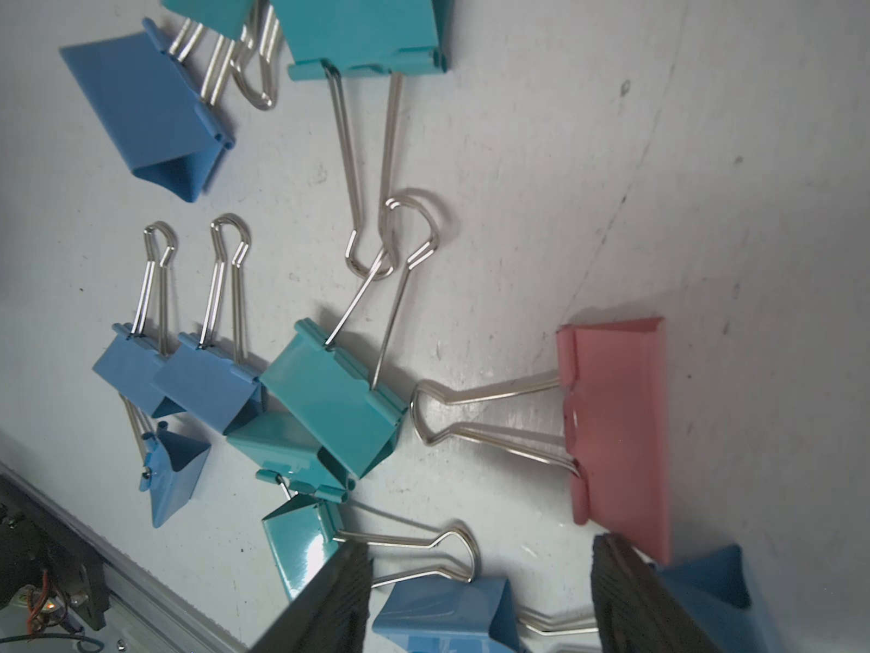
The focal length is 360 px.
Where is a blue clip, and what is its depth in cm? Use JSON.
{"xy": [165, 130], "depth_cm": 12.4}
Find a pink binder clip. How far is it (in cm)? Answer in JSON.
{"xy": [610, 377], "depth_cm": 8.5}
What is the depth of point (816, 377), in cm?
7.5
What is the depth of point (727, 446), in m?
0.085
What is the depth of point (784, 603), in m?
0.086
